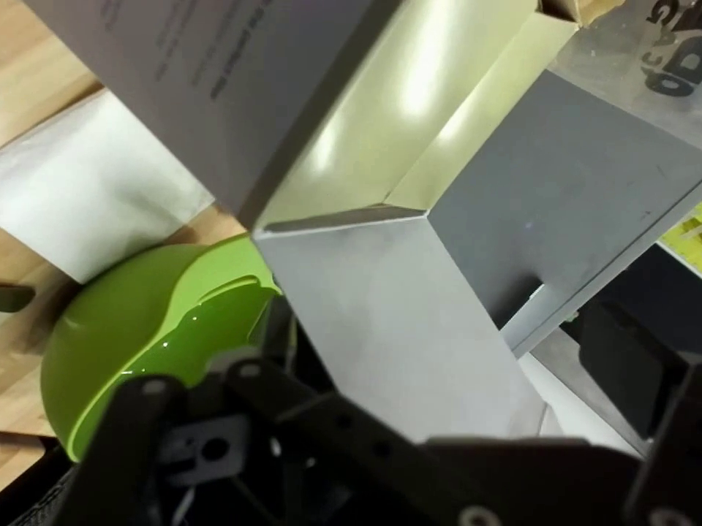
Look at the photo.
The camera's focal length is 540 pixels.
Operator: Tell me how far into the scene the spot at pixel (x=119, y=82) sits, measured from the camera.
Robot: 15.8cm
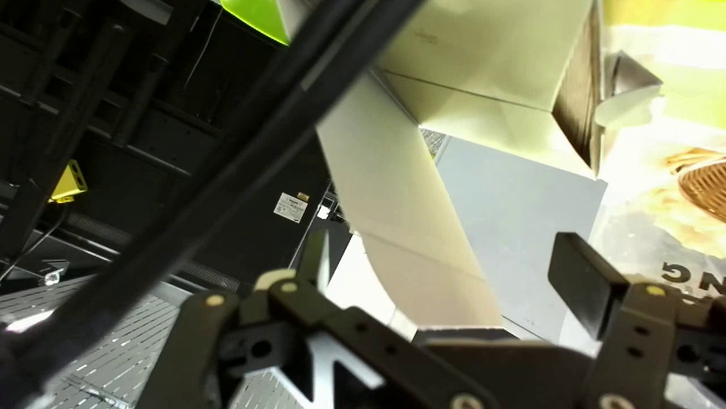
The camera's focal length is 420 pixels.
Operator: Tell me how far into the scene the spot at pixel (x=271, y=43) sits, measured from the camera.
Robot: 133.7cm
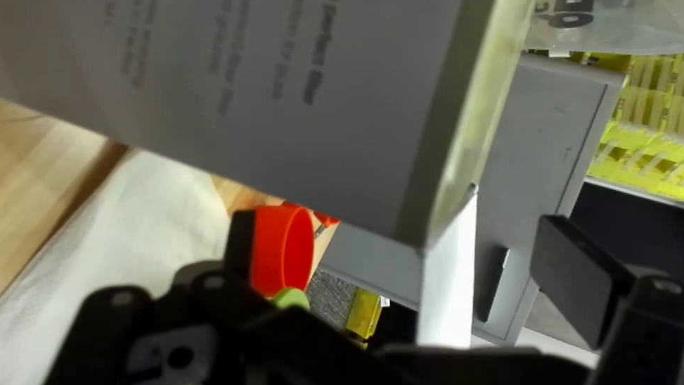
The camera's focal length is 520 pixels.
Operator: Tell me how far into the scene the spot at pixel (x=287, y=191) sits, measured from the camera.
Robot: 11.1cm
